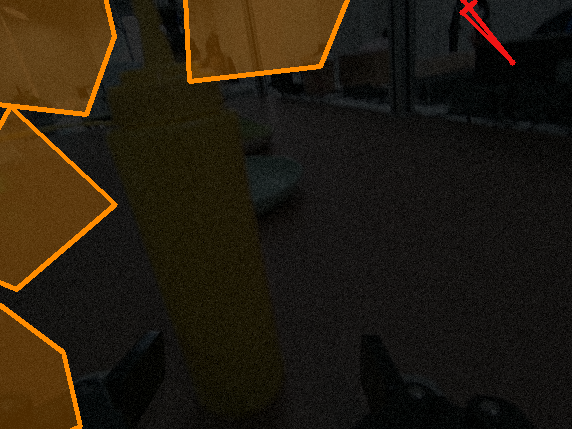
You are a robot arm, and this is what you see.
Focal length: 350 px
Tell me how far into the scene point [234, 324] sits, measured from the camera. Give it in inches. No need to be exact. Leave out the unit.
5
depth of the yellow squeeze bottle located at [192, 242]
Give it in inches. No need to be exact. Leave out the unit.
5
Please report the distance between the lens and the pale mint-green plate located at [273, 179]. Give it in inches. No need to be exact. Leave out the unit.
18
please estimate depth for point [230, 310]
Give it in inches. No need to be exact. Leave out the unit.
5
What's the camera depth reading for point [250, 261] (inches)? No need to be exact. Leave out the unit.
5
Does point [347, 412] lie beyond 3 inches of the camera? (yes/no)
Yes
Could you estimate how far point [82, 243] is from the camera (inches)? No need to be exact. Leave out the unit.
15
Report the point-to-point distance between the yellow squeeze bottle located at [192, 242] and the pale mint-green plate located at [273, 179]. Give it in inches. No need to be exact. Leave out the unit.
14
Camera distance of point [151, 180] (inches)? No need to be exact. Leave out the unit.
4
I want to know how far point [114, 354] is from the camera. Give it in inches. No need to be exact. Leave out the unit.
8
